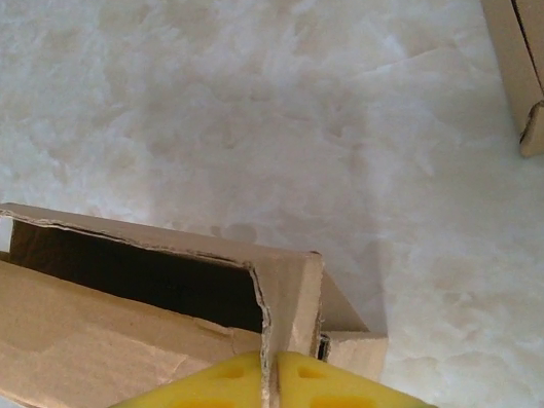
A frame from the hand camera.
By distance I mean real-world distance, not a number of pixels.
Q1. Tell me how far it is between the point at [462, 154] and the point at [179, 198].
A1. Approx. 8.3 inches

Q2. Quick one: depth of the point at [179, 198]?
A2. Approx. 13.1 inches

Q3. Compared with the point at [236, 159], is the point at [318, 375] closer to the camera?
A3. Yes

Q4. The point at [318, 375] to the point at [232, 39], how far?
A4. Approx. 13.3 inches

Q5. How far away from the viewer does the point at [232, 39] sit?
A5. Approx. 14.1 inches

Q6. How far are the point at [236, 159] and the point at [89, 47] from each other?
A6. Approx. 9.4 inches

Q7. Where along the depth axis is the point at [89, 47], counting from the camera?
A7. Approx. 17.0 inches

